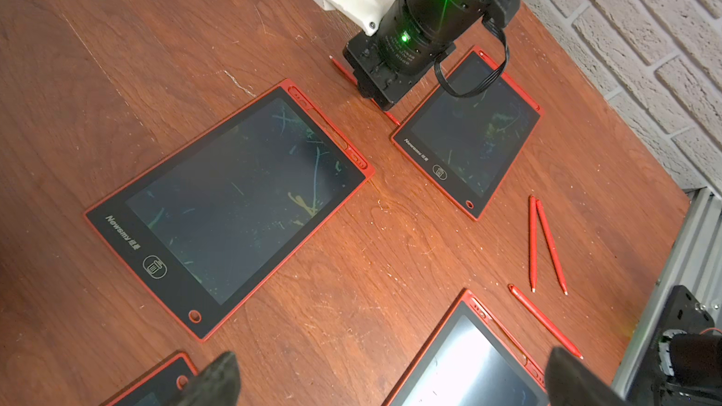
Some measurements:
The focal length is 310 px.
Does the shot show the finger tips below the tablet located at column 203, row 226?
Yes.
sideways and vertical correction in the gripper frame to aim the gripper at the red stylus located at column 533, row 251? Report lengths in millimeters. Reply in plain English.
The alignment correction needed for the red stylus located at column 533, row 251 in the tool frame is 169 mm to the right and 158 mm down.
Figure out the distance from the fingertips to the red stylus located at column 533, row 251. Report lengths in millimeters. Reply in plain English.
The red stylus located at column 533, row 251 lies roughly 336 mm from the fingertips.
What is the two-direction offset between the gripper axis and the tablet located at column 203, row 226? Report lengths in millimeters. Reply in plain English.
The in-plane displacement from the gripper axis to the tablet located at column 203, row 226 amounts to 177 mm to the left and 76 mm down.
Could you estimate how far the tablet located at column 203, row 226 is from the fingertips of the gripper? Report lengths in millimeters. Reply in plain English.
Distance from the fingertips to the tablet located at column 203, row 226: 260 mm.
